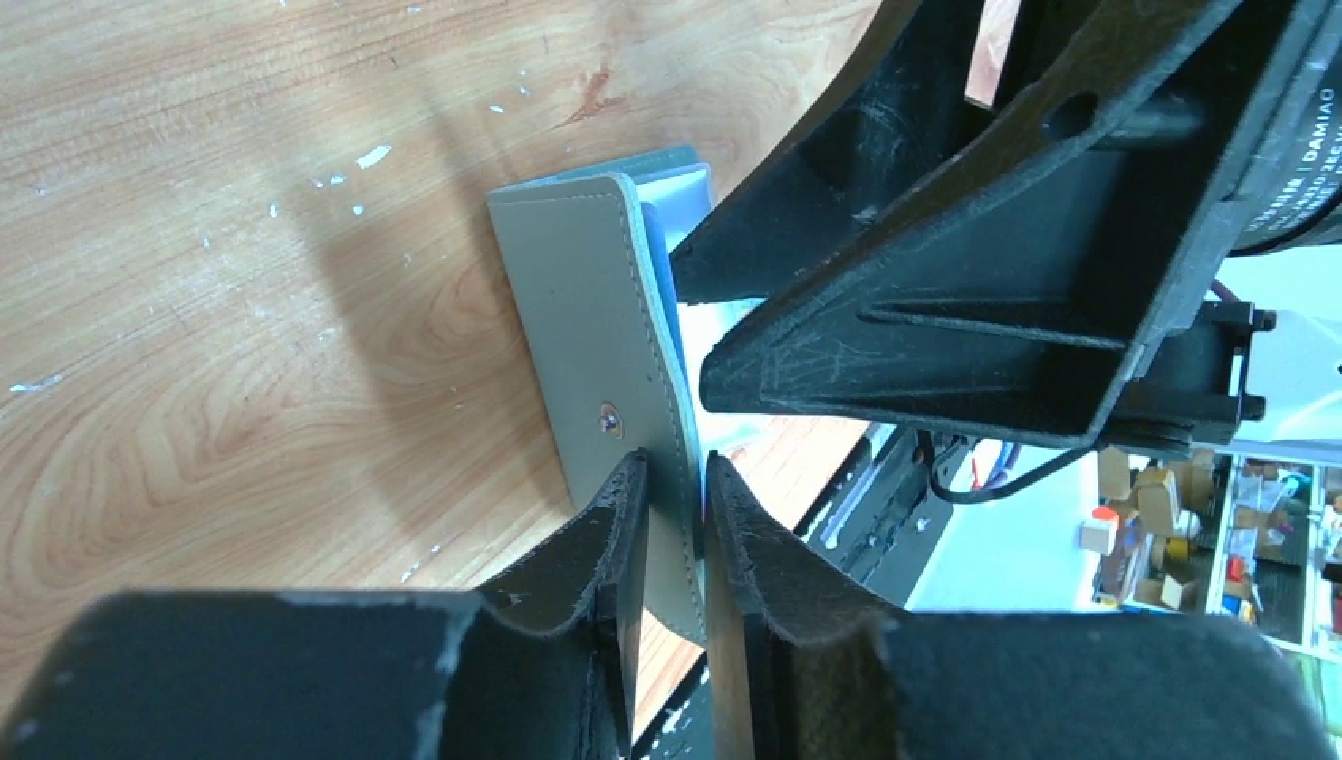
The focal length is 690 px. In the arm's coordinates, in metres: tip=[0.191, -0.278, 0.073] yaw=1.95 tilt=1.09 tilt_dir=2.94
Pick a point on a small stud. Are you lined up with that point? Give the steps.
Small stud: pixel (606, 421)
Where the gripper would land if lowered vertically: (507, 437)
Error right in the image ≈ -0.004 m
Error up in the image ≈ 0.008 m
Image right, in the arm's axes = (cos(yaw), sin(yaw)) = (cos(1.95), sin(1.95)) = (-0.370, 0.929)
Image up, in the arm's axes = (-sin(yaw), cos(yaw)) = (-0.929, -0.370)
Move = error right × image right + error up × image up = -0.004 × (-0.370, 0.929) + 0.008 × (-0.929, -0.370) = (-0.006, -0.007) m
Target = tip + move = (0.191, -0.278) + (-0.006, -0.007) = (0.185, -0.285) m
Length of the move = √((-0.006)² + (-0.007)²) = 0.009 m
Lined up (within 0.02 m)? 0.009 < 0.02, so yes
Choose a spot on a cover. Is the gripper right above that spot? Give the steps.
Cover: pixel (583, 309)
Where the gripper would land if lowered vertically: (507, 437)
Error right in the image ≈ -0.014 m (measured in the arm's xy plane; from this camera angle, the point appears right of the landing spot)
Error up in the image ≈ 0.033 m
Image right, in the arm's axes = (cos(yaw), sin(yaw)) = (cos(1.95), sin(1.95)) = (-0.370, 0.929)
Image up, in the arm's axes = (-sin(yaw), cos(yaw)) = (-0.929, -0.370)
Move = error right × image right + error up × image up = -0.014 × (-0.370, 0.929) + 0.033 × (-0.929, -0.370) = (-0.025, -0.025) m
Target = tip + move = (0.191, -0.278) + (-0.025, -0.025) = (0.166, -0.303) m
Length of the move = √((-0.025)² + (-0.025)²) = 0.035 m
Lined up (within 0.02 m)? 0.035 ≥ 0.02, so no
